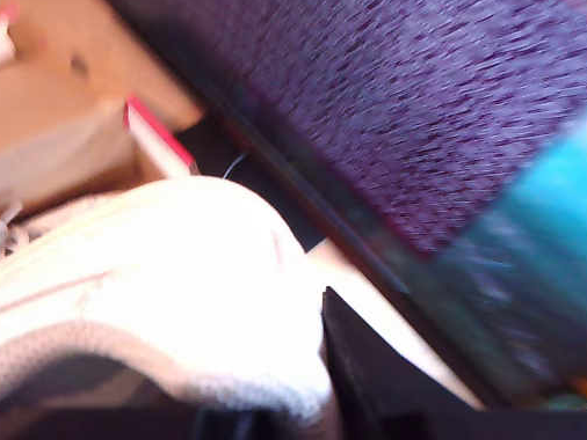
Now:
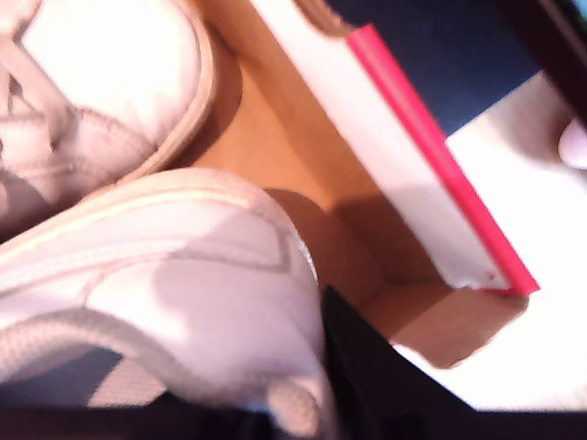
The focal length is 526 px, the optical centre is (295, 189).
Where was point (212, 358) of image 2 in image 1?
moved
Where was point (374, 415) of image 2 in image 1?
on the gripper
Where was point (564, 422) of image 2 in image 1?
on the gripper
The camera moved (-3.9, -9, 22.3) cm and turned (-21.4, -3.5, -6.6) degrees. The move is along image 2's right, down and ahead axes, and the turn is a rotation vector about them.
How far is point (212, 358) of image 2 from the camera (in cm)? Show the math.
In image 1: it moved, so can't triangulate
Depth by eye ≈ 7.1 cm
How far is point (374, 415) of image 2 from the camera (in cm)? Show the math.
In image 1: it moves with the camera, so can't triangulate
Depth by eye ≈ 7.7 cm
